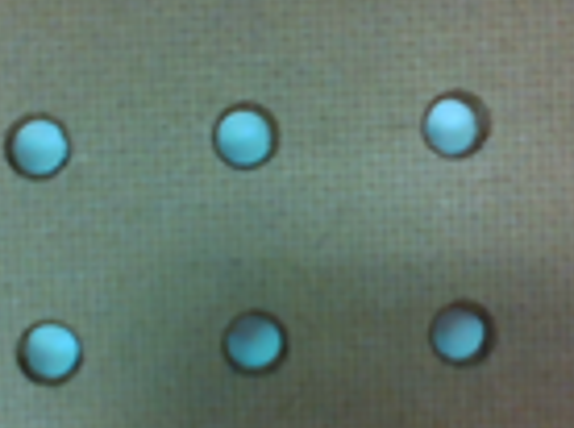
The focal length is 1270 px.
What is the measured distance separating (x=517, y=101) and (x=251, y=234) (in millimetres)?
36

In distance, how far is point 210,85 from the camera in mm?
157

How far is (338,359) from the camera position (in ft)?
0.513

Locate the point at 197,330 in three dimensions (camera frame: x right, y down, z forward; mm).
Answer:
(-11, 14, 156)

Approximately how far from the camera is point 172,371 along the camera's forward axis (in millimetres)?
155

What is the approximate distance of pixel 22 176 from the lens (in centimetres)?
15.5

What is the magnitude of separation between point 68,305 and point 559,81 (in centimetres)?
6.5

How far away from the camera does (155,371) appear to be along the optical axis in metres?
0.155

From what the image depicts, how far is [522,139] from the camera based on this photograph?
15.9 centimetres

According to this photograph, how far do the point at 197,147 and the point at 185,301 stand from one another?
0.062 ft

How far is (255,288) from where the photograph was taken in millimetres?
156

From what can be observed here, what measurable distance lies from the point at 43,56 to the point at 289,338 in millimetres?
46

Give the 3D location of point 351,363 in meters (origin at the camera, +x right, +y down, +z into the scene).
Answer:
(0.008, 0.018, 0.157)

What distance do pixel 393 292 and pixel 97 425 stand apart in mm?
40

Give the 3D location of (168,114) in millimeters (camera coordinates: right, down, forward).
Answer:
(-14, -12, 156)

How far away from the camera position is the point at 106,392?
0.508 ft

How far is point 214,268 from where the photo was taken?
0.156 metres
